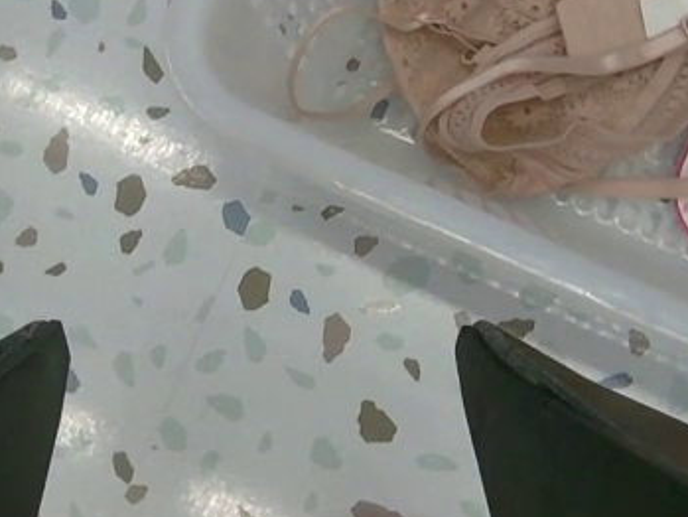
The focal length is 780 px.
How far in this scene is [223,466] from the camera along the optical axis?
0.334 m

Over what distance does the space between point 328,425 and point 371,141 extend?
0.124 metres

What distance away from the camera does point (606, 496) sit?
0.089 m

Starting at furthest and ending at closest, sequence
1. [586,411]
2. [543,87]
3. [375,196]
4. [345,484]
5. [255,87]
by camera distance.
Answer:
1. [345,484]
2. [543,87]
3. [255,87]
4. [375,196]
5. [586,411]

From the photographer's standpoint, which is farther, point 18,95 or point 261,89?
point 18,95

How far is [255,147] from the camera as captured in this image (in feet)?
0.788

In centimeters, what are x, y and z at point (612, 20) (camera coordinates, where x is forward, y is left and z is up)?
(31.2, -10.4, 9.3)

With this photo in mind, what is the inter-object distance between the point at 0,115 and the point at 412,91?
0.622ft

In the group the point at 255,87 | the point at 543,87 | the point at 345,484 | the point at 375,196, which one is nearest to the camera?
the point at 375,196

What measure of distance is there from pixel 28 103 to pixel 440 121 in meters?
0.189

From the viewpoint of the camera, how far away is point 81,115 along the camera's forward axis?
0.346m

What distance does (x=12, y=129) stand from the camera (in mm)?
346

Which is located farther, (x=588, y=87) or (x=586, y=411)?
(x=588, y=87)

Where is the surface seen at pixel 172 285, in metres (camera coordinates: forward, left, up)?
(0.340, 0.076, -0.012)

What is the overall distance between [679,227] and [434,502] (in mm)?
154

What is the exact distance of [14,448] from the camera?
11.5 cm

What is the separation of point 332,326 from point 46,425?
212 millimetres

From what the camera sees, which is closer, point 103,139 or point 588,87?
point 588,87

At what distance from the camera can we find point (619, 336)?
33.7 cm

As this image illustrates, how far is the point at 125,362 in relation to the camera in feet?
1.107

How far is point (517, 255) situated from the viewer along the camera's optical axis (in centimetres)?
23.7

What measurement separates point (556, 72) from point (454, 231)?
0.329ft

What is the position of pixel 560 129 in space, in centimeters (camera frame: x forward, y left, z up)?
(31.2, -8.4, 5.1)
